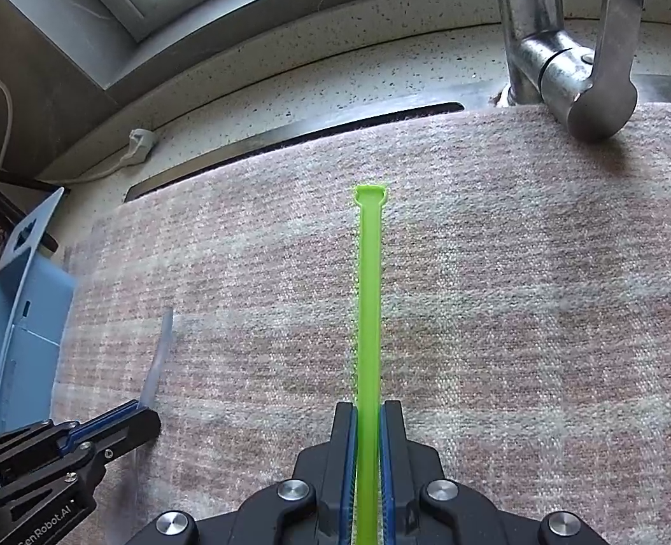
Does the camera see pixel (156, 112) from a shorter distance than pixel (569, 204)?
1: No
2: Yes
1
Is pixel (164, 118) farther from the camera than pixel (493, 385)?
1: No
2: Yes
2
Nearer to camera: pixel (360, 517), or pixel (547, 205)?
1: pixel (360, 517)
2: pixel (547, 205)
1
